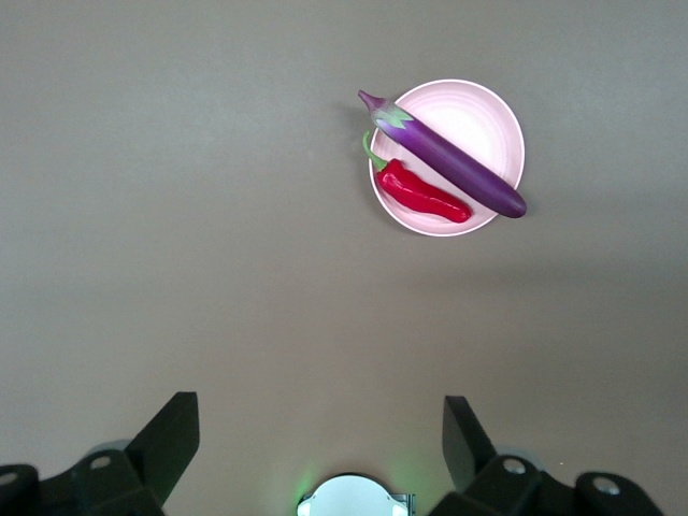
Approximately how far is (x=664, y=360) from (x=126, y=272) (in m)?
0.82

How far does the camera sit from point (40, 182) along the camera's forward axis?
60.7 centimetres

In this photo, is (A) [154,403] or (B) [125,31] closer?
(B) [125,31]

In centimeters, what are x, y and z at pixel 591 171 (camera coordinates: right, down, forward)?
(32.8, -12.2, 55.4)

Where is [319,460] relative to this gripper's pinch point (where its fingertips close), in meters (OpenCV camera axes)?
(-0.036, 0.272, 0.536)

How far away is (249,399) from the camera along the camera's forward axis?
2.226ft

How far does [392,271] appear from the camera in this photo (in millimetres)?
608

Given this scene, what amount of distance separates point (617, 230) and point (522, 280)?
0.14 m

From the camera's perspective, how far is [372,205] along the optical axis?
0.59 meters

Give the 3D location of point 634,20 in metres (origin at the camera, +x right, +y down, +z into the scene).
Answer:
(0.352, -0.296, 0.507)

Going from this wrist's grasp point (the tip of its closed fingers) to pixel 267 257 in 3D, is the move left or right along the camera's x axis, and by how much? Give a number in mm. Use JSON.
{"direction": "left", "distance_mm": 108}

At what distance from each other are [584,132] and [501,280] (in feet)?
0.73

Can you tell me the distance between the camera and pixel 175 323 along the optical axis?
65.2 centimetres

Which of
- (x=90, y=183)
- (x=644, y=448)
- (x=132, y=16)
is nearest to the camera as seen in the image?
(x=132, y=16)

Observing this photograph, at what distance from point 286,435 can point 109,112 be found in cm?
56.1

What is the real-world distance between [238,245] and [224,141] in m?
0.15

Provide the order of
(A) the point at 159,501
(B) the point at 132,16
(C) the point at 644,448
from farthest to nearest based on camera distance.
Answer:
(C) the point at 644,448 → (B) the point at 132,16 → (A) the point at 159,501

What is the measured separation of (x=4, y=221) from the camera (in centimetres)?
62.6

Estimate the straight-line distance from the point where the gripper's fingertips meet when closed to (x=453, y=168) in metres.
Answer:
0.41

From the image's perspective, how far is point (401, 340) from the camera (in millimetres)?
634

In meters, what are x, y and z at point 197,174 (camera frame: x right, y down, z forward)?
(-0.213, -0.125, 0.591)

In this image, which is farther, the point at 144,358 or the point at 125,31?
the point at 144,358

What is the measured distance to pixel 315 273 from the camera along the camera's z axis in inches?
24.28

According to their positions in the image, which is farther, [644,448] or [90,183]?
[644,448]

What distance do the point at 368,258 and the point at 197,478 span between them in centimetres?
50.0

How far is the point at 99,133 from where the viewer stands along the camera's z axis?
584 mm

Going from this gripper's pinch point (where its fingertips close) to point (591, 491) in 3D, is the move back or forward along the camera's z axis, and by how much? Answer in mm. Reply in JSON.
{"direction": "back", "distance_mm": 70}
